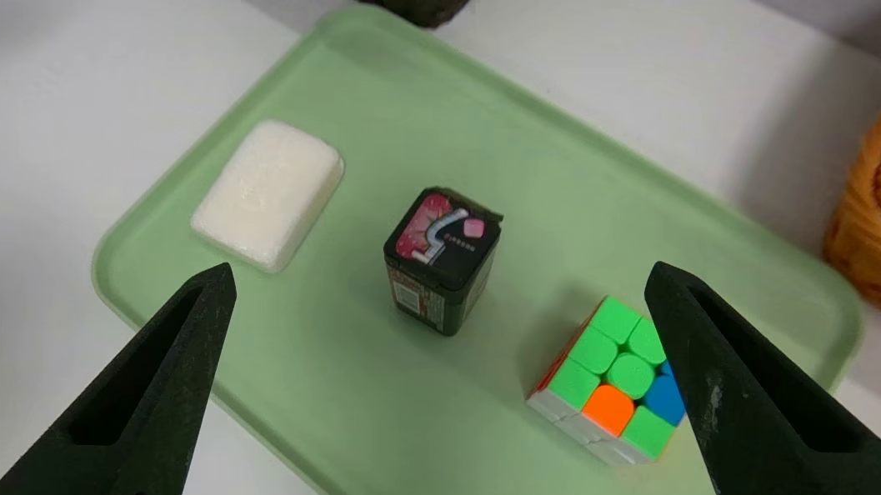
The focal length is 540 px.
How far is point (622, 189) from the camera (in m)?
0.333
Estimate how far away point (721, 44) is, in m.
0.366
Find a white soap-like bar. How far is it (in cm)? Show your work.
Position in the image: (268, 193)
Edge pixels: (231, 252), (309, 134)
Apparent span = √((309 - 231)² + (252 - 134)²) = 141 px
Real span ≈ 8.6 cm
Depth = focal length · real span / apparent span = 540 · 8.6 / 141 = 32.9 cm
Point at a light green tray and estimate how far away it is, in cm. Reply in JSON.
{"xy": [395, 467], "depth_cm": 29.0}
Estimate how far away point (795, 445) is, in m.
0.071
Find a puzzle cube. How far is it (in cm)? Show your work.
Position in the image: (613, 379)
Edge pixels: (565, 346), (677, 426)
Apparent span = √((677 - 565)² + (426 - 346)²) = 138 px
Real span ≈ 5.8 cm
Depth = focal length · real span / apparent span = 540 · 5.8 / 138 = 22.7 cm
